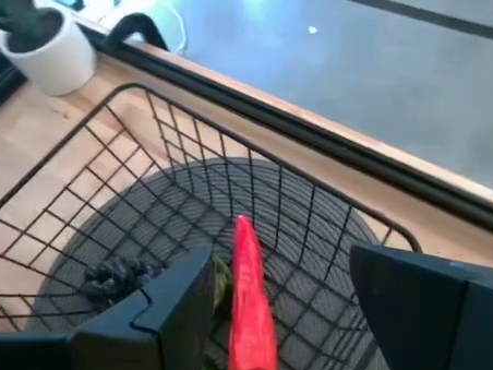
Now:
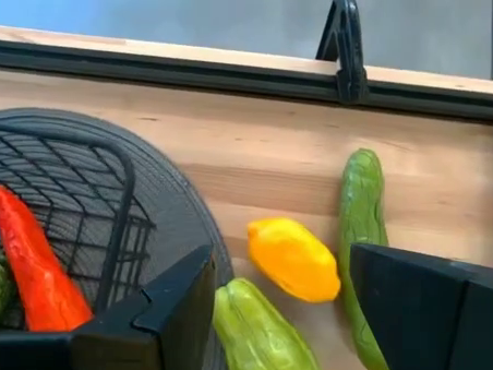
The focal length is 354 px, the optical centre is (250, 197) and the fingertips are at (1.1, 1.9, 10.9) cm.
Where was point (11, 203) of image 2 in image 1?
[251, 235]
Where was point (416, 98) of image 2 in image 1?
out of view
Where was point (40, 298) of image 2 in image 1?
[250, 325]
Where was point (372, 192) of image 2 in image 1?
out of view
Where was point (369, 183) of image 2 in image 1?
out of view
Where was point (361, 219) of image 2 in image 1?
out of view
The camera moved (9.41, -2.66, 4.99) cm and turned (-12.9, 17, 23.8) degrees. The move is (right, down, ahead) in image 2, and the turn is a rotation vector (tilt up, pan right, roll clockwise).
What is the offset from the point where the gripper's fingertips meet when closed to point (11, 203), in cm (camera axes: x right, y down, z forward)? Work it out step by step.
Same point in image 1: (251, 235)
Lens distortion: small
Corrected for the turn = (251, 235) rotated by (12.9, -17, -23.8) degrees = (145, 175)
Parallax in x = 145 - 11 = 134 px
Pixels from centre = 145 - 250 = -105 px
Depth = (focal length × move right - pixels from centre × move ahead) / parallax = (354 × 9.41 - (-105) × 4.99) / 134 = (3331.14 - (-523.95)) / 134 = 3855.09 / 134 = 28.8 cm
Right of the camera ≈ -19.7 cm
Down from the camera ≈ 0.5 cm
Offset = (right, down, depth) - fingertips = (-19.7, 0.5, 28.8) - (1.1, 1.9, 10.9) = (-20.8, -1.4, 17.9) cm
If I closed now, would that point be between the fingertips? no
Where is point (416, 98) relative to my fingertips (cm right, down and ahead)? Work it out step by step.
Same point in image 1: out of view, so can't triangulate
Depth by eye ≈ 29.6 cm
Right of the camera = (x - centre x) × depth / focal length = (416 - 250) × 29.6 / 354 = 13.9 cm
Down from the camera = (y - centre y) × depth / focal length = (98 - 197) × 29.6 / 354 = -8.3 cm
Offset = (right, down, depth) - fingertips = (13.9, -8.3, 29.6) - (1.1, 1.9, 10.9) = (12.8, -10.2, 18.7) cm
If I closed now, would that point be between the fingertips? no
